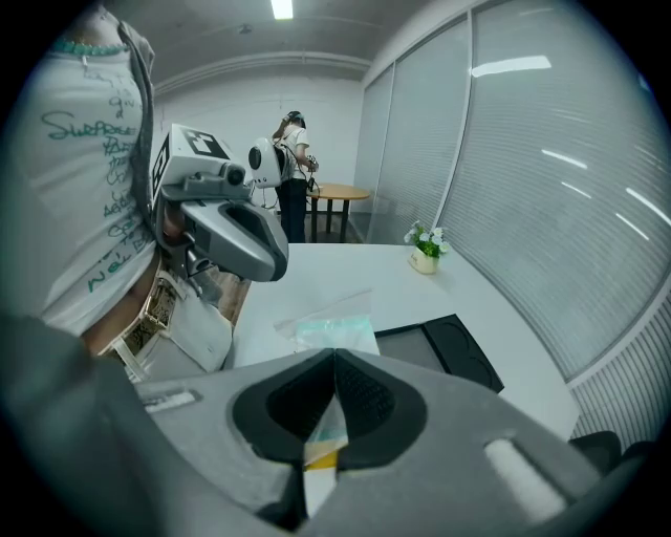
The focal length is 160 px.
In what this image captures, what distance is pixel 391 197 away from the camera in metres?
1.561

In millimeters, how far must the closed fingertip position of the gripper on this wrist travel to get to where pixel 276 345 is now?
277

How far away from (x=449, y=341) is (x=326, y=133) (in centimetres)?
316.7

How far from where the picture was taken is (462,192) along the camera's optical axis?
2.422 ft

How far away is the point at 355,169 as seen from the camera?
2.568 metres

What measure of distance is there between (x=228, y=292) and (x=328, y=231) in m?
1.667

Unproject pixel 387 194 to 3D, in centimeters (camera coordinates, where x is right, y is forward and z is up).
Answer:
(56.3, 163.0, 84.7)

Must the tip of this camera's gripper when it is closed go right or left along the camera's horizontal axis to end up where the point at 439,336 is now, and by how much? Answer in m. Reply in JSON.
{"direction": "right", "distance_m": 0.229}

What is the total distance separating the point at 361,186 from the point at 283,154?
157.4cm

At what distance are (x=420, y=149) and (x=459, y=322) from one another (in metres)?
1.354

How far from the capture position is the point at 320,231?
2.538 m

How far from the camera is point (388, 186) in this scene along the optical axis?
1.587 metres

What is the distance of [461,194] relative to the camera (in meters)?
0.749

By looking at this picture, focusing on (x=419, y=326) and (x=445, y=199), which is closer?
(x=419, y=326)

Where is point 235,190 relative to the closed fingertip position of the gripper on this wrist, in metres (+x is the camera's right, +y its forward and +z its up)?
(-0.107, 0.041, 0.142)

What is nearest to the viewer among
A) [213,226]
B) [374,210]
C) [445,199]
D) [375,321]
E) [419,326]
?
[213,226]

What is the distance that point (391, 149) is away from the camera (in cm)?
141.8

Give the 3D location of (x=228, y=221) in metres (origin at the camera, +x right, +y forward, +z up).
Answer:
(-0.091, 0.114, 0.040)

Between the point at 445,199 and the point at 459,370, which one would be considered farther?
the point at 445,199

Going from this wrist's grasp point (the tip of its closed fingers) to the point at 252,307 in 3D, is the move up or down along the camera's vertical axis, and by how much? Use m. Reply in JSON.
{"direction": "down", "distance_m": 0.049}

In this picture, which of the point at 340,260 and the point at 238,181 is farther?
the point at 340,260

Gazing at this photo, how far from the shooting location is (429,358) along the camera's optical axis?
262 millimetres

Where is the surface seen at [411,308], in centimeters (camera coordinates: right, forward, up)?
(22.7, 44.9, -11.8)

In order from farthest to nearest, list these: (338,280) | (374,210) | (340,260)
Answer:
(374,210), (340,260), (338,280)

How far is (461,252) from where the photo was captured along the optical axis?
804 mm

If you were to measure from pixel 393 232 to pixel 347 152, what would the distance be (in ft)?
6.372

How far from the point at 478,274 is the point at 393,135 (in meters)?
1.601
